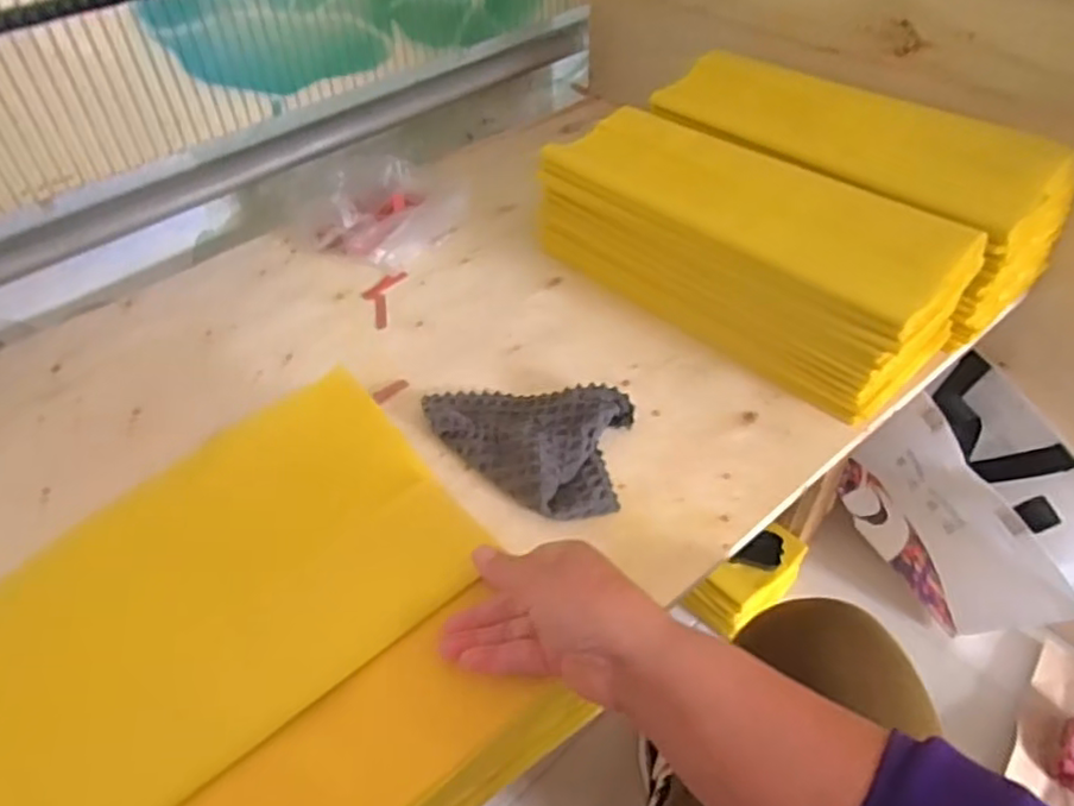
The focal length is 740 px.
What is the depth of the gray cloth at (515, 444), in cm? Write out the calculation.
Endpoints: (425, 421), (635, 409)
Real size ≈ 16.7 cm
Size in pixels = √((635 - 425)² + (421 - 409)²) = 210 px
Distance = focal length × real size / size in pixels = 740 × 16.7 / 210 = 58.8 cm
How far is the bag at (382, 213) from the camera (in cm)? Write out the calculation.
Endpoints: (338, 174), (452, 230)
Real size ≈ 13.4 cm
Size in pixels = √((452 - 338)² + (230 - 174)²) = 127 px
Distance = focal length × real size / size in pixels = 740 × 13.4 / 127 = 78.1 cm
